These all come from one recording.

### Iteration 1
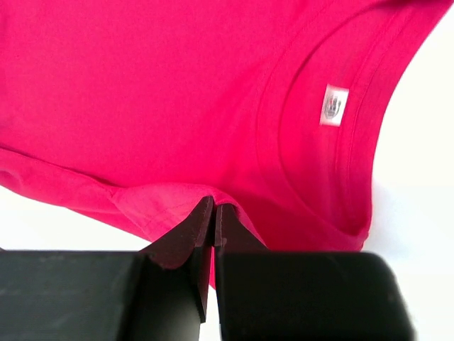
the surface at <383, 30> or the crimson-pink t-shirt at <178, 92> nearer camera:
the surface at <383, 30>
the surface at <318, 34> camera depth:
20.2 cm
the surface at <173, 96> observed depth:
25.5 cm

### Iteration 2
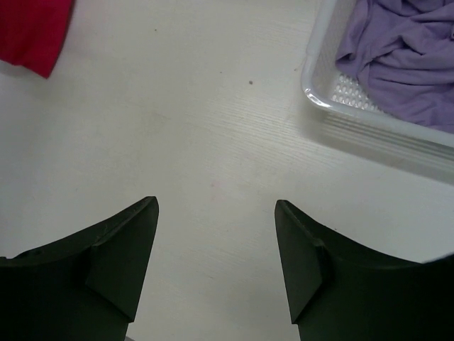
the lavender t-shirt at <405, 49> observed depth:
37.8 cm
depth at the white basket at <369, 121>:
32.4 cm
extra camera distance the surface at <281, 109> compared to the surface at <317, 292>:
36.3 cm
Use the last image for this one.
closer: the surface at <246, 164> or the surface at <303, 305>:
the surface at <303, 305>
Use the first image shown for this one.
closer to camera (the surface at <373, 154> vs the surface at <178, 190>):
the surface at <373, 154>
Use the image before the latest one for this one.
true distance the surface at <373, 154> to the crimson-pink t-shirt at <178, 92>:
17.2 cm
